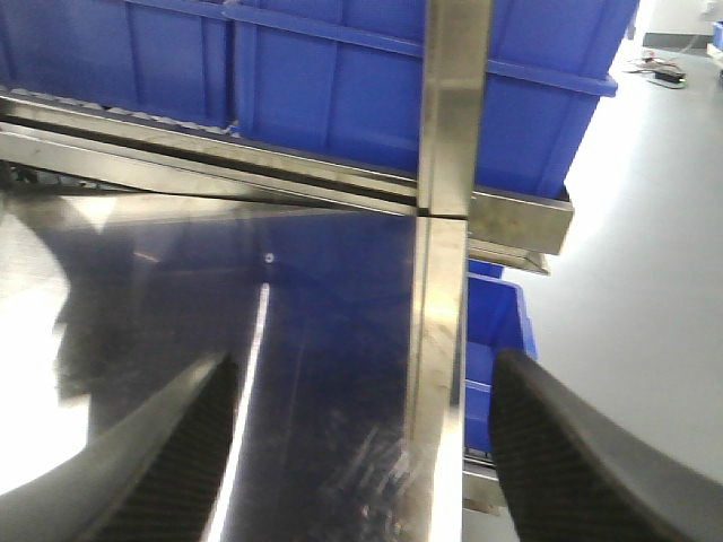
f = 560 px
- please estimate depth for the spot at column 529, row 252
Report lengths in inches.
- It's 30.3 inches away.
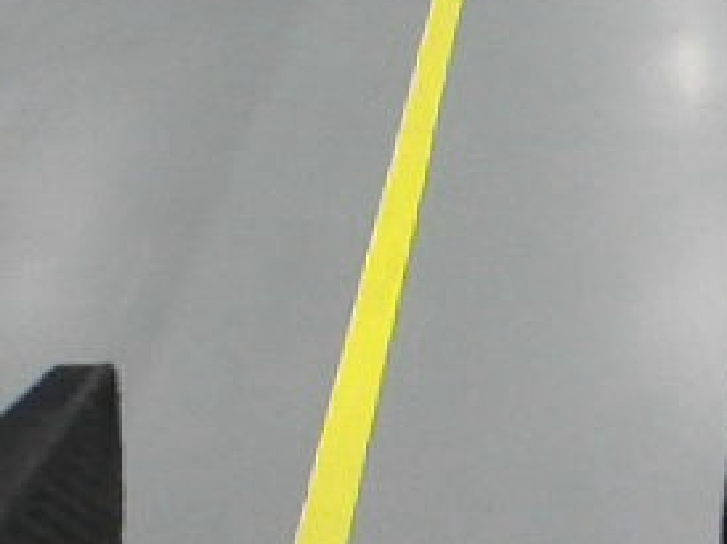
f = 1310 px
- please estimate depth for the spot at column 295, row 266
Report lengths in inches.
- It's 69.7 inches away.
